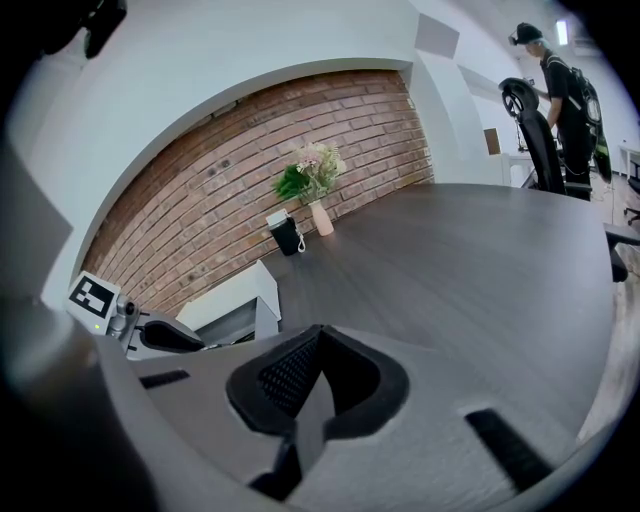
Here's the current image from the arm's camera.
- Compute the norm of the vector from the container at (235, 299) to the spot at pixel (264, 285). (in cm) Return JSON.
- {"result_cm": 6.1}
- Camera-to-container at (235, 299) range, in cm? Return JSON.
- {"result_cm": 24.0}
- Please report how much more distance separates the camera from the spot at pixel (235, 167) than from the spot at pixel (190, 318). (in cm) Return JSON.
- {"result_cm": 29.2}
